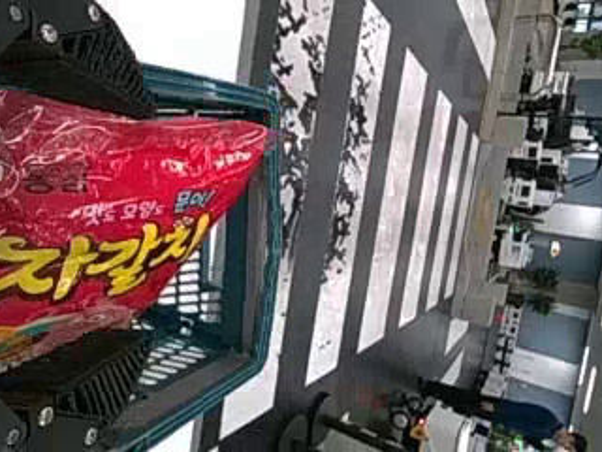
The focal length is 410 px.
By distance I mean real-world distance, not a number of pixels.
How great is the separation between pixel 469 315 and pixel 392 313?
302.7cm

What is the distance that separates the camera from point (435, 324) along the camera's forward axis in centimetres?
522.7

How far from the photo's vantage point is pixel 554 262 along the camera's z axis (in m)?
12.436

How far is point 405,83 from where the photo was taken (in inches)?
116.09

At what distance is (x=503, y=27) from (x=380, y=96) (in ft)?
13.506

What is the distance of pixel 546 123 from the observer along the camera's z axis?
7.640 meters

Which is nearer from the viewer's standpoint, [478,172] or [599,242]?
[478,172]

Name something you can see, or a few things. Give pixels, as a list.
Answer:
- bag (44, 145)

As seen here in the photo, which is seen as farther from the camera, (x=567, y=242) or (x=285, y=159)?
(x=567, y=242)

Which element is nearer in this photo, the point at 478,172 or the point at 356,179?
the point at 356,179

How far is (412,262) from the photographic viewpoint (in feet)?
12.729

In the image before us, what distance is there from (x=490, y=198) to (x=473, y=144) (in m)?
1.655

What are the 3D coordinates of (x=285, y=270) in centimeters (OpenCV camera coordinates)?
(-7.8, 21.7, 201.1)

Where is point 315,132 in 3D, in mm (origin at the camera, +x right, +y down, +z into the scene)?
(70, -465, 2035)

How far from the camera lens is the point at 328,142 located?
2.157 metres

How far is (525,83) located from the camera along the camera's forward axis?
7747mm

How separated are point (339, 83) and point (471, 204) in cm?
443.2

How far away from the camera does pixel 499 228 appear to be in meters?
8.112
